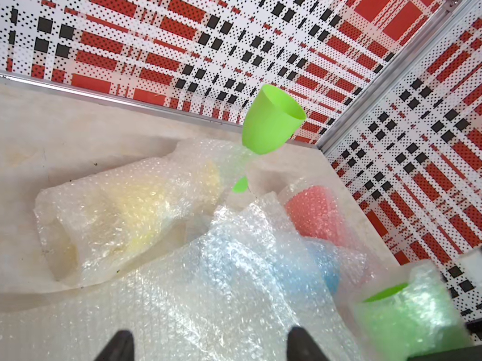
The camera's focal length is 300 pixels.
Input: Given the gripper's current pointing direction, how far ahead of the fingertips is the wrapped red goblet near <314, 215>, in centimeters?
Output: 35.2 centimetres
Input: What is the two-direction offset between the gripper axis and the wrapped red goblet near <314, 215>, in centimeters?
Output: Right 17.5 centimetres, down 19.4 centimetres
